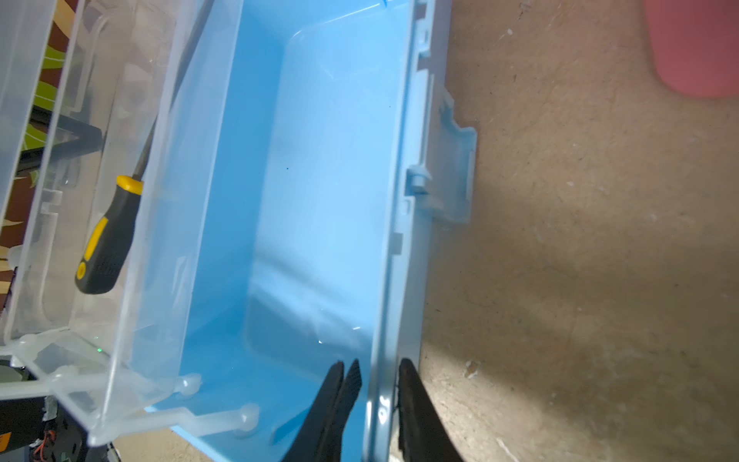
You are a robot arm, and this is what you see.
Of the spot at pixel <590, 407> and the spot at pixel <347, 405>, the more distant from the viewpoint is the spot at pixel <590, 407>.
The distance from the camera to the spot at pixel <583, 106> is 5.1 inches.
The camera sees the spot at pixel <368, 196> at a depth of 6.2 inches.
